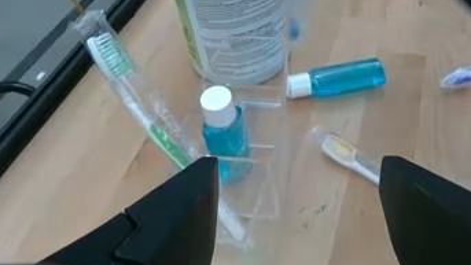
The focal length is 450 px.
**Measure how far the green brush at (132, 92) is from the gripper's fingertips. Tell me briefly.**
Close to 7.1 in.

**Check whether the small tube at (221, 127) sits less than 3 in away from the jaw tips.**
no

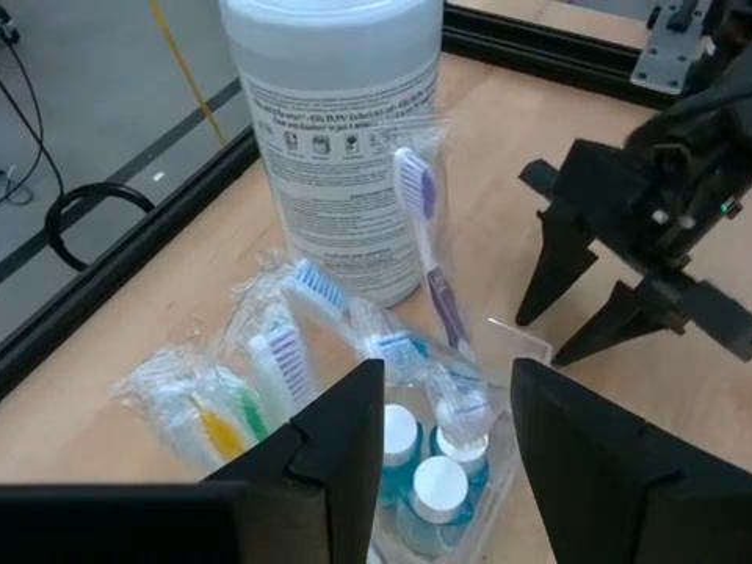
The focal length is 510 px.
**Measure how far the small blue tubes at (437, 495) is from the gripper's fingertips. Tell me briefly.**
Close to 4.3 in.

